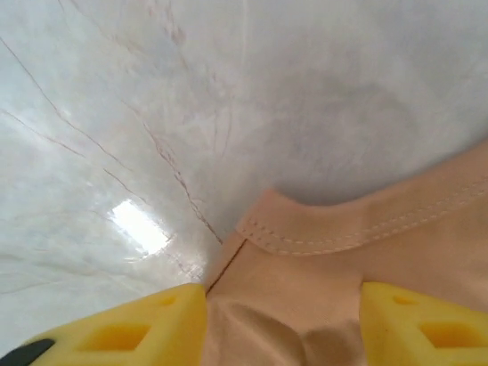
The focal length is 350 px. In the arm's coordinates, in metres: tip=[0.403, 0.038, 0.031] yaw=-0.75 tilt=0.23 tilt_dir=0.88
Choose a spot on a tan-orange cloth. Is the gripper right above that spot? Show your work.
Tan-orange cloth: at (472, 234)
Where the gripper would land: (283, 281)
Gap right in the picture: about 0.054 m
Gap up in the picture: about 0.016 m
Picture right, in the arm's axes = (cos(yaw), sin(yaw)) = (cos(-0.75), sin(-0.75)) = (0.732, -0.682)
Picture up, in the arm's axes = (-sin(yaw), cos(yaw)) = (0.682, 0.732)
Move = gap right * picture right + gap up * picture up = 0.054 * (0.732, -0.682) + 0.016 * (0.682, 0.732) = (0.050, -0.025) m
Target = tip + move = (0.403, 0.038) + (0.050, -0.025) = (0.453, 0.013) m
Distance to move = sqrt(0.050^2 + (-0.025)^2) = 0.056 m
Lined up (within 0.02 m)? 0.056 >= 0.02, so no
